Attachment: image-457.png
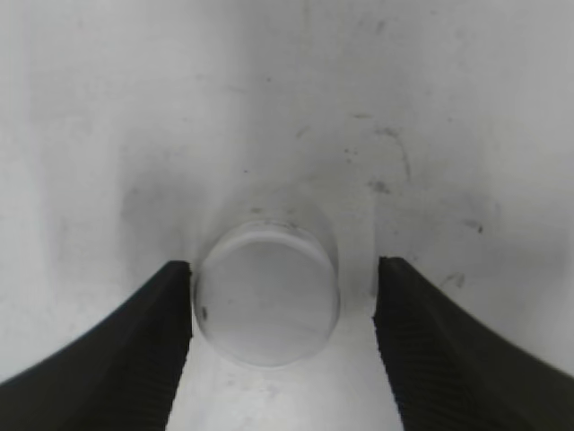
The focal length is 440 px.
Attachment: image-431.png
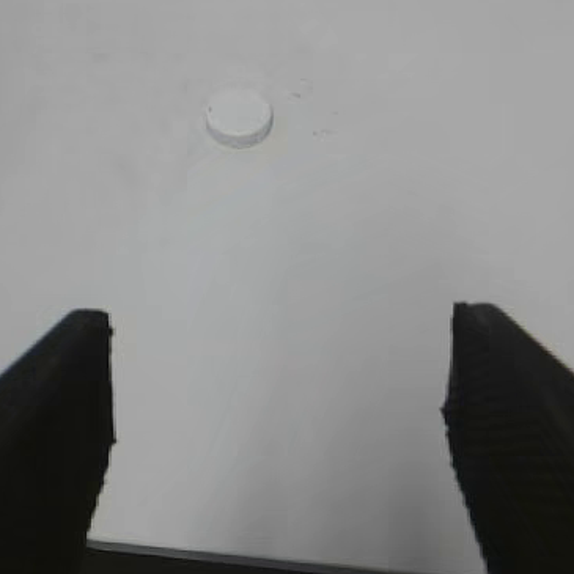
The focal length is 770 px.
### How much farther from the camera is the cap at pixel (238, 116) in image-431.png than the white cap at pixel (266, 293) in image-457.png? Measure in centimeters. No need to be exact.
35 centimeters.

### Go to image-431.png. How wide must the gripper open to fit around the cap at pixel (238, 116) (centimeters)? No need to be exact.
4 centimeters.

